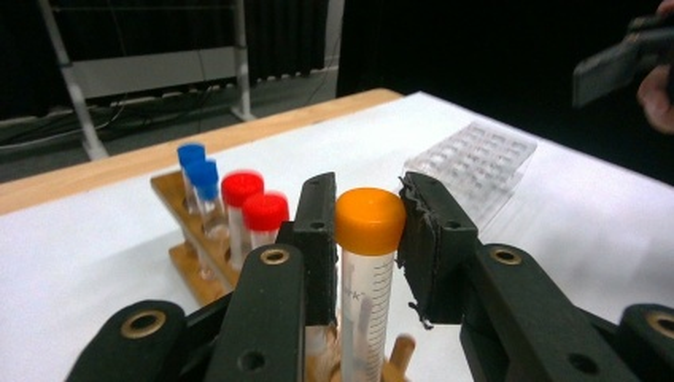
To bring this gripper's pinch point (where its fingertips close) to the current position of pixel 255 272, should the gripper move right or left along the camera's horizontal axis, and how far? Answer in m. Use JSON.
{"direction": "left", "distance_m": 0.025}

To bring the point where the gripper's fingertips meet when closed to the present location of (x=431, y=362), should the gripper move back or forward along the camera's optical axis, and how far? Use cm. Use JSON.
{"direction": "forward", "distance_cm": 12.8}

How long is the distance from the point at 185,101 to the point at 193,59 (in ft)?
1.704

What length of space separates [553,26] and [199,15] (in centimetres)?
177.3

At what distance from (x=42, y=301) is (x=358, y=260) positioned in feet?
0.930

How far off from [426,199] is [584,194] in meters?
0.468

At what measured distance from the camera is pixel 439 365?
0.240 m

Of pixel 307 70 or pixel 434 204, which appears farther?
pixel 307 70

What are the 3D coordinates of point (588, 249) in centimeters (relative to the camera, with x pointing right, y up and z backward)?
(26.2, -6.0, -35.6)

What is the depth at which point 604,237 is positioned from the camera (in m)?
0.373

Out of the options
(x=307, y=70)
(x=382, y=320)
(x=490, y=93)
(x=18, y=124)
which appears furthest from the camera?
(x=307, y=70)

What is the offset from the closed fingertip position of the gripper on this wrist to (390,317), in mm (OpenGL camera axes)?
(32, -90, -155)

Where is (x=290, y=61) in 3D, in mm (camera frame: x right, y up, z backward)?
(-349, 968, -2562)

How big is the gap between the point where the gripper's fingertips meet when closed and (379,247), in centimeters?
2.8

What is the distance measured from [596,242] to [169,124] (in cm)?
193.9

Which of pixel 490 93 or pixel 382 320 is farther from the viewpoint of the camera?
pixel 490 93

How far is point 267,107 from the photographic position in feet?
7.102

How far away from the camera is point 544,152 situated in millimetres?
535

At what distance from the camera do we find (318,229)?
0.073 metres

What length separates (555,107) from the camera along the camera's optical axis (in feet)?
3.047

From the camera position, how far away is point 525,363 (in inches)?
1.98

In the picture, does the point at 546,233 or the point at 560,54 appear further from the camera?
the point at 560,54

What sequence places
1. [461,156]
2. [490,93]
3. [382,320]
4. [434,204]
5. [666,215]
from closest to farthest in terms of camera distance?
[434,204] → [382,320] → [461,156] → [666,215] → [490,93]

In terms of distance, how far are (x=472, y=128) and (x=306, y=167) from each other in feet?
0.683

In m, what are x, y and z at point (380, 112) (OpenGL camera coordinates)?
(0.077, 0.141, -0.613)

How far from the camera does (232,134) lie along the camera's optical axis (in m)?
0.537

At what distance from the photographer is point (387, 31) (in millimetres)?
1394
